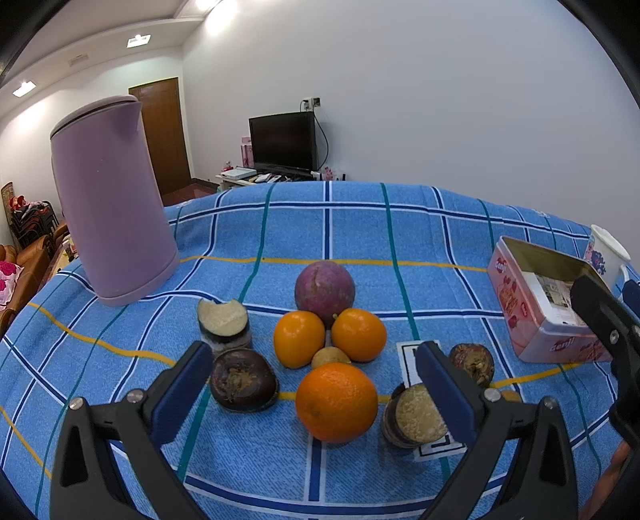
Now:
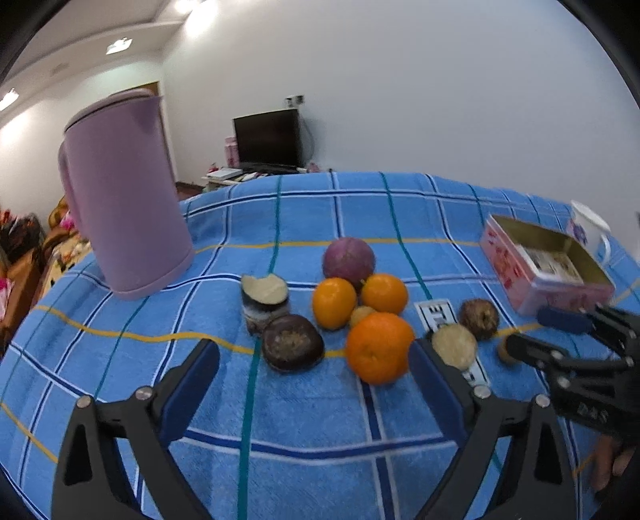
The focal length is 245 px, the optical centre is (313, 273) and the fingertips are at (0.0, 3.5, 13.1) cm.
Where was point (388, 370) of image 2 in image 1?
[337, 431]
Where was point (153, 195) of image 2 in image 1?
[133, 203]
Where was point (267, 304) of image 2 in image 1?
[220, 336]
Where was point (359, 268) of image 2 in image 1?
[332, 300]
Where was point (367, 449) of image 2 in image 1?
[302, 507]
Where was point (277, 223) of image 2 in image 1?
[262, 235]
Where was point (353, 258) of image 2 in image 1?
[326, 288]
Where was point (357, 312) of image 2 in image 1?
[320, 353]
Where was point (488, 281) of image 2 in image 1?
[490, 317]
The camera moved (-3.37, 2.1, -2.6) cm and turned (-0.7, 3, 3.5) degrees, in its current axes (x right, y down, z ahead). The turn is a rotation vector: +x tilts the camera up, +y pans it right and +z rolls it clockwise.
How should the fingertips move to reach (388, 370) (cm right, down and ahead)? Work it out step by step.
Match in image 1: (337, 431)
Lens distortion: large, but it has little effect on this depth
Corrected for the turn = (337, 431) rotated by (0.7, -3, -3.5) degrees = (333, 425)
Disparity in x = 333 - 388 = -55 px
Pixels from centre = 333 - 313 = 20 px
Depth = (focal length × move right - pixels from centre × move ahead) / disparity = (245 × (-3.37) - 20 × (-2.6)) / (-55) = (-825.65 - (-52)) / (-55) = -773.65 / (-55) = 14.1 cm
Right of the camera ≈ 4.7 cm
Down from the camera ≈ 6.1 cm
From the fingertips = (right, down, depth) - fingertips = (4.7, 6.1, 14.1) - (0.0, 3.5, 13.1) = (4.7, 2.6, 1.0) cm
Would closing now pinch that exact spot? no
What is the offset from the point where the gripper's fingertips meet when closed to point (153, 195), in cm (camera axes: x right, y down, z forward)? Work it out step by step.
Match in image 1: (133, 203)
Lens distortion: too large to triangulate
Estimated depth ≈ 21.4 cm
Right of the camera ≈ -17.3 cm
Down from the camera ≈ -8.4 cm
From the fingertips = (right, down, depth) - fingertips = (-17.3, -8.4, 21.4) - (0.0, 3.5, 13.1) = (-17.3, -11.9, 8.3) cm
Would closing now pinch that exact spot? no
